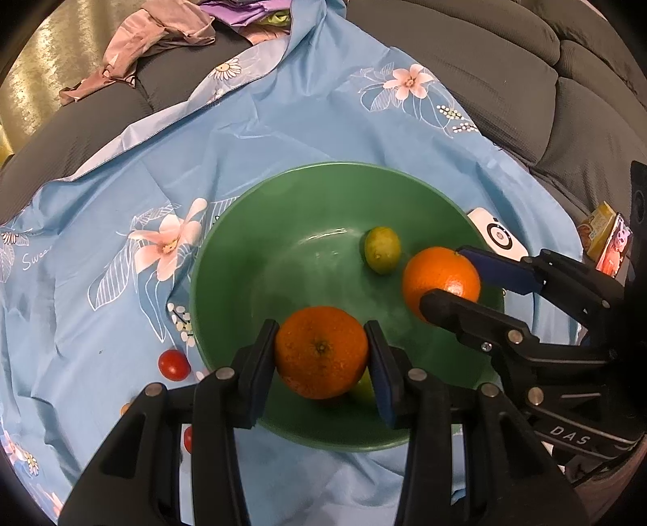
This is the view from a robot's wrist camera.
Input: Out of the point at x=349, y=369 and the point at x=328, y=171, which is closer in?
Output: point at x=349, y=369
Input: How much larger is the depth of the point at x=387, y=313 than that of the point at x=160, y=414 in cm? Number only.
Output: 15.6
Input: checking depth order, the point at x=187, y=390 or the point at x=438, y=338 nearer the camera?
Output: point at x=187, y=390
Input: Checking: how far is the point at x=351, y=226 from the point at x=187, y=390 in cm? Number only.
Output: 20.1
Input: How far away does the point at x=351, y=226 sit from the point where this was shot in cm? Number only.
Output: 23.7
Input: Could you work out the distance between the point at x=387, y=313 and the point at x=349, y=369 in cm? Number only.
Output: 12.6
